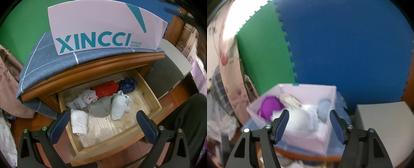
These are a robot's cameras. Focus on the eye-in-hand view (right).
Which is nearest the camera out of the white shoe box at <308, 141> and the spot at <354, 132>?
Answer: spot at <354, 132>
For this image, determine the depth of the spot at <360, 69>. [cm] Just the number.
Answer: 40.6
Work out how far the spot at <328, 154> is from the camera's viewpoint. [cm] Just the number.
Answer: 17.2
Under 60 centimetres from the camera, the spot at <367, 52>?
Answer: yes
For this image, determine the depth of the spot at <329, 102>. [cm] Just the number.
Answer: 31.8
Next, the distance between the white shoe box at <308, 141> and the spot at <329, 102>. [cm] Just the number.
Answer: 20.3
